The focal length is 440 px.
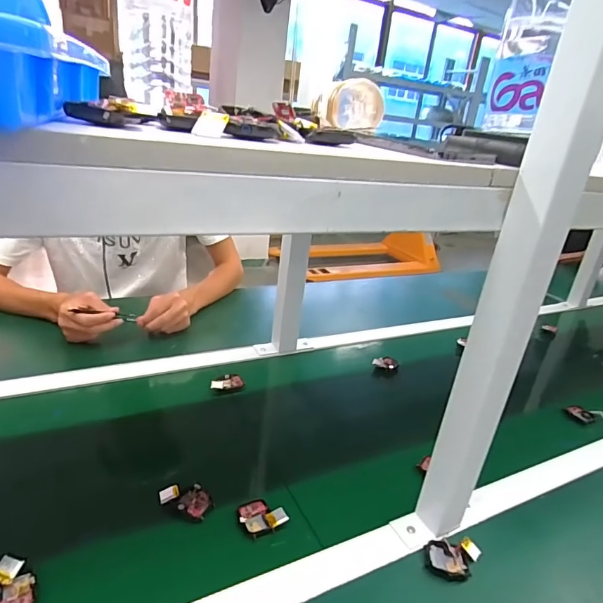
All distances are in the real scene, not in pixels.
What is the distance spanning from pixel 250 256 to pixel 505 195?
2.419m

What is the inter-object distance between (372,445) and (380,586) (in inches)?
10.90

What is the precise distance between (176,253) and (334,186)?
31.98 inches

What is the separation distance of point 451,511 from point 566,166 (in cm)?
37.5

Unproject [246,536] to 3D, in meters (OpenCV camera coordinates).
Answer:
(-0.061, 0.260, 0.491)

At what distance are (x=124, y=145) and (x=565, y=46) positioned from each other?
1.114 feet

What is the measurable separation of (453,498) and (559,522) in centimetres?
16.6

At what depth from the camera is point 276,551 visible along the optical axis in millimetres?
492

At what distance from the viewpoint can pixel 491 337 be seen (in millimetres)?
424

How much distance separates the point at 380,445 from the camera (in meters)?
0.710

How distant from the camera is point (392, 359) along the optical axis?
860mm

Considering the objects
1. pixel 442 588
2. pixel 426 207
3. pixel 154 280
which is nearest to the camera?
pixel 426 207

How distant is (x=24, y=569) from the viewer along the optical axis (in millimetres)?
420

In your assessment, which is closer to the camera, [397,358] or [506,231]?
[506,231]

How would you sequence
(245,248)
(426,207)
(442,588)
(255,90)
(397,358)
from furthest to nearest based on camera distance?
(245,248) > (255,90) > (397,358) > (442,588) > (426,207)

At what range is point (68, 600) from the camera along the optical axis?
0.409 meters

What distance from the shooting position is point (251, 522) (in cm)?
50.5

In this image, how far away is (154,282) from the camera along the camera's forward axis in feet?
3.492

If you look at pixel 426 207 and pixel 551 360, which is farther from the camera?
pixel 551 360

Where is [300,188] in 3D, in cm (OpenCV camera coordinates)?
(-0.1, -7.6, 30.0)

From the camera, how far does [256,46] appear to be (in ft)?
7.605

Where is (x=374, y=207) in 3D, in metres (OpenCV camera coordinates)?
(0.055, -0.071, 0.338)

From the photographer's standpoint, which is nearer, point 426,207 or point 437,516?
point 426,207
